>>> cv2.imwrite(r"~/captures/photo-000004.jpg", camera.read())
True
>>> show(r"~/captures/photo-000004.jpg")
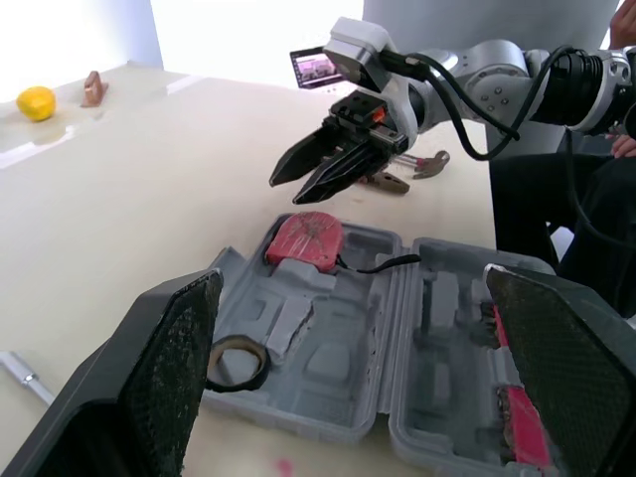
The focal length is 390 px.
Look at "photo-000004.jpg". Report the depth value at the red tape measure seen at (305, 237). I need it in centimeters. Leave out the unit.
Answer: 33.7
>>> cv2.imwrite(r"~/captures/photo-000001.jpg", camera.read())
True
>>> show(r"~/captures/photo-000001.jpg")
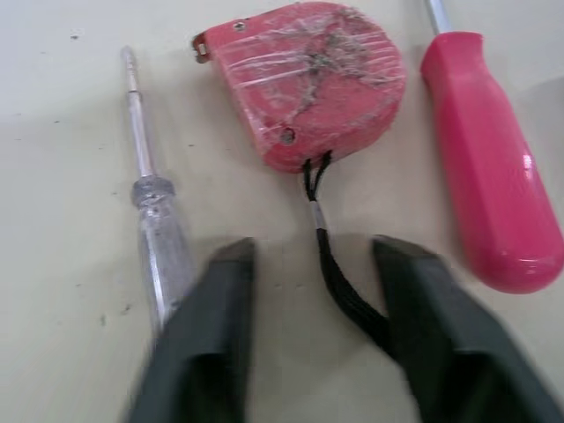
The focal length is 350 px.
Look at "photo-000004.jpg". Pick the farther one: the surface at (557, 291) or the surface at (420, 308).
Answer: surface at (420, 308)
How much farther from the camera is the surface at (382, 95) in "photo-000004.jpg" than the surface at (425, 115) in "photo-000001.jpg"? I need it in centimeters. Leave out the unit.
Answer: 17.4
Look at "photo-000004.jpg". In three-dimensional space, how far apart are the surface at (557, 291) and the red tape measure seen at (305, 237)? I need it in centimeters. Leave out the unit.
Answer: 26.8
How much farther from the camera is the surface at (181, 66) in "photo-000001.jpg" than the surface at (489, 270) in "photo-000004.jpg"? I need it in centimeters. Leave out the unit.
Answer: 2.1
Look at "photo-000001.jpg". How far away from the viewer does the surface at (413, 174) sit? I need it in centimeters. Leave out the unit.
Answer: 11.4
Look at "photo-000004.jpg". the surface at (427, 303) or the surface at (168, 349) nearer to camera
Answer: surface at (168, 349)
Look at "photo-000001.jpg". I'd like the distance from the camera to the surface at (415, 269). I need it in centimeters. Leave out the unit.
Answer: 7.3
